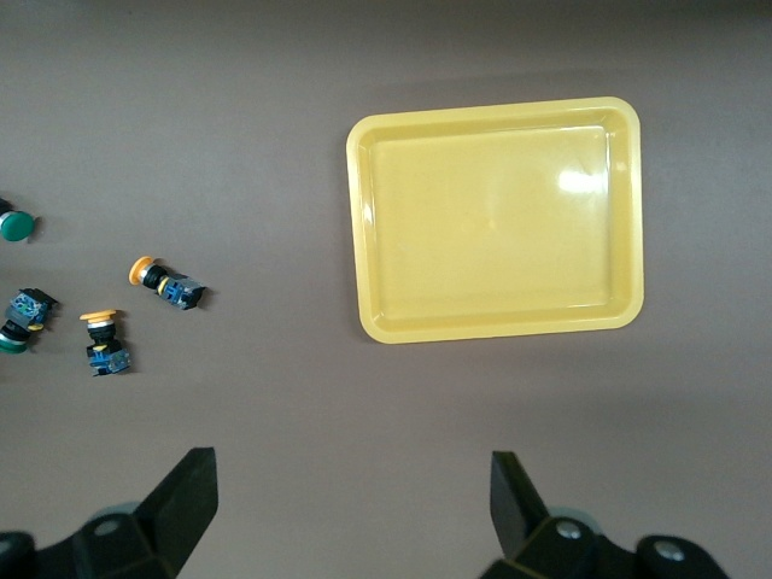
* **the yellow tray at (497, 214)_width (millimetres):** 333
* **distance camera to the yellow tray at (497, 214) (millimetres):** 562
